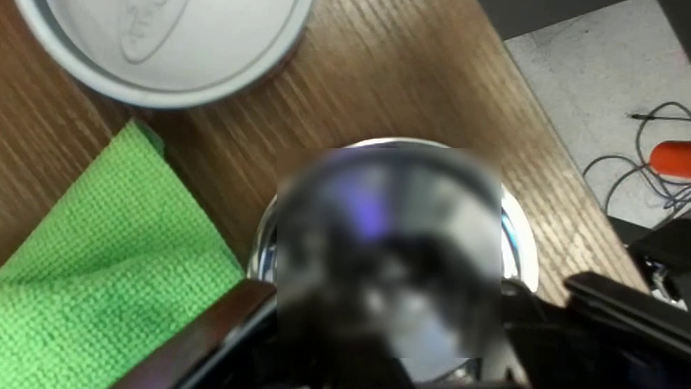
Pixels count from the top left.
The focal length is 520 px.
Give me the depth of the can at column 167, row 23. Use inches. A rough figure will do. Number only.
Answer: 5
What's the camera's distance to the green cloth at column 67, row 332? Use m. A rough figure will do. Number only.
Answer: 0.14
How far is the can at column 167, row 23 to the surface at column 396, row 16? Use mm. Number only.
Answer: 80
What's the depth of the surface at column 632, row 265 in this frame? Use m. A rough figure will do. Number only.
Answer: 0.19
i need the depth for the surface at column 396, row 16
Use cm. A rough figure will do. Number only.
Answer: 17
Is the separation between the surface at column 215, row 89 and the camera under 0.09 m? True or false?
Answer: False
